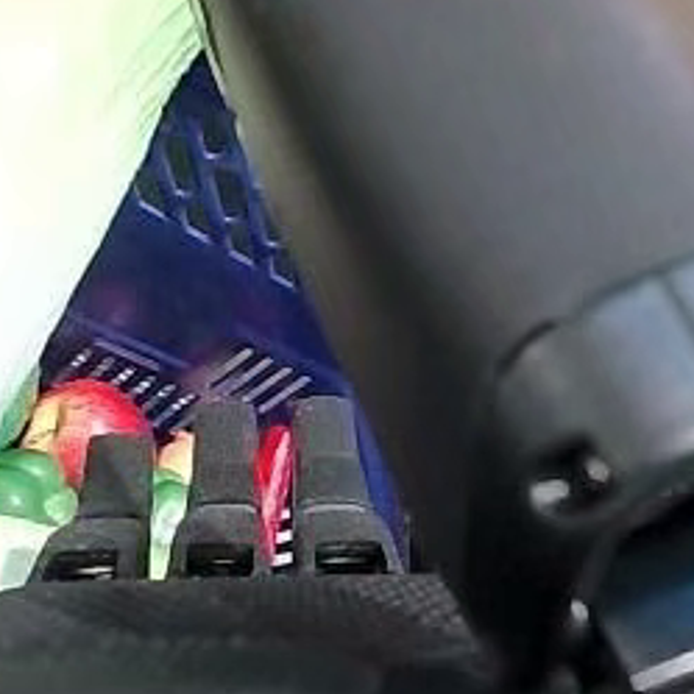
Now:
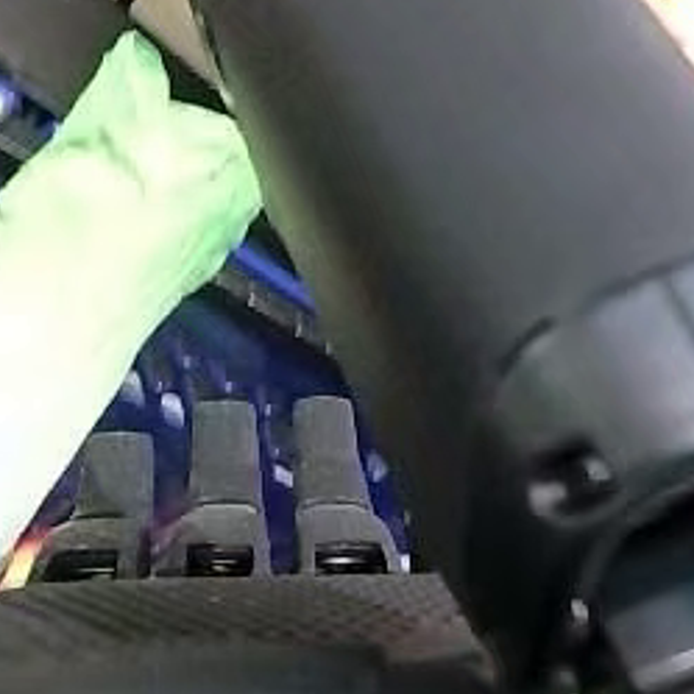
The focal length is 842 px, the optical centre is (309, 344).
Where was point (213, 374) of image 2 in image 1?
[239, 173]
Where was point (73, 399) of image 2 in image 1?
[98, 162]
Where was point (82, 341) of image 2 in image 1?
[103, 80]
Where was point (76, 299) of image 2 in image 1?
[93, 22]
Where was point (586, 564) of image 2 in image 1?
on the gripper
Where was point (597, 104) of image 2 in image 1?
on the gripper
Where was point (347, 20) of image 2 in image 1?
on the gripper
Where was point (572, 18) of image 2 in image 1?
on the gripper
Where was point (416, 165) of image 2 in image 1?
on the gripper
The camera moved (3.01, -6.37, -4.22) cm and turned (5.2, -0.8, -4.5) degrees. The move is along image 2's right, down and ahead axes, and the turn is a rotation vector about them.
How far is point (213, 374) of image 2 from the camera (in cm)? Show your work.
In image 1: (239, 173)
Lens distortion: small
With the camera's turn undone = (239, 173) rotated by (-5.2, 0.8, 4.5) degrees = (262, 247)
Parallax in y = 247 - 374 = -127 px
Pixels from centre = 247 - 344 = -97 px
Depth = (focal length * move down - pixels from centre * move ahead) / parallax = (842 * (-6.37) - (-97) * (-4.22)) / (-127) = (-5363.54 - 409.34) / (-127) = -5772.88 / (-127) = 45.5 cm
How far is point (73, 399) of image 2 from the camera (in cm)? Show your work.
In image 1: (98, 162)
Lens distortion: small
With the camera's turn undone = (98, 162) rotated by (-5.2, 0.8, 4.5) degrees = (125, 226)
Parallax in y = 226 - 399 = -173 px
Pixels from centre = 226 - 344 = -118 px
Depth = (focal length * move down - pixels from centre * move ahead) / parallax = (842 * (-6.37) - (-118) * (-4.22)) / (-173) = (-5363.54 - 497.96) / (-173) = -5861.5 / (-173) = 33.9 cm
